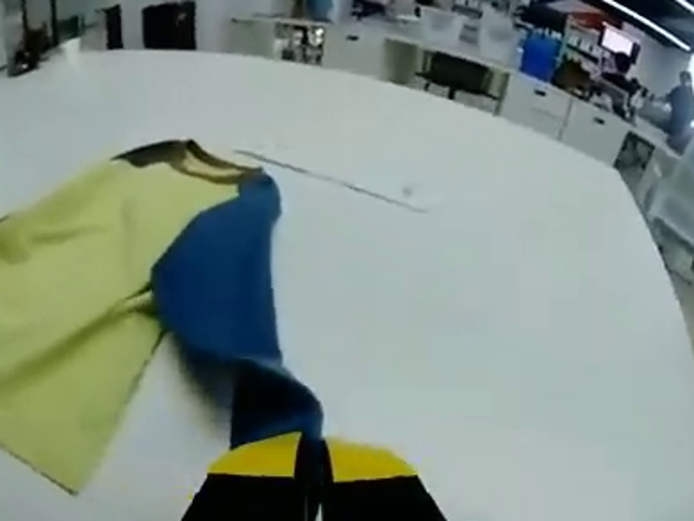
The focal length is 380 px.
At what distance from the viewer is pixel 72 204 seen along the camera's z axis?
34.8 centimetres

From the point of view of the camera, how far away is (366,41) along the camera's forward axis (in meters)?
2.056

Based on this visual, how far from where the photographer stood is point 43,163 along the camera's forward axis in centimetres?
46.1

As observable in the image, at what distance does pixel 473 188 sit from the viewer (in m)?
0.542

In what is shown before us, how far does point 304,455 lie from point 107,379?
8.52 inches

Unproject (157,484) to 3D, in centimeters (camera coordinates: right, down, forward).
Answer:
(-11.7, 14.3, 18.7)

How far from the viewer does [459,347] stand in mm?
313

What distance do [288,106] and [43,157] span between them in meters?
0.476

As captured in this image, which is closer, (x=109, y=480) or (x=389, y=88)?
(x=109, y=480)

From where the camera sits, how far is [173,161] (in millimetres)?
469

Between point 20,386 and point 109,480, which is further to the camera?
point 20,386

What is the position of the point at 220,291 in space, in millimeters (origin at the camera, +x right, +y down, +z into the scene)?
(-103, 25, 296)

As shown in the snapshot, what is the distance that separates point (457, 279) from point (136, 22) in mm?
3487

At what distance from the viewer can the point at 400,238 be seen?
41.8 cm

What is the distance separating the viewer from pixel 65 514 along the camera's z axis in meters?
0.149

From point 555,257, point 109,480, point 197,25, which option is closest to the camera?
point 109,480

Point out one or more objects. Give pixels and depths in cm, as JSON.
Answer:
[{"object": "blue sleeve", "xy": [225, 282], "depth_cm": 30.4}, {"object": "white table", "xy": [500, 307], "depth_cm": 35.6}]

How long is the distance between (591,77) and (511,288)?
2.183 metres
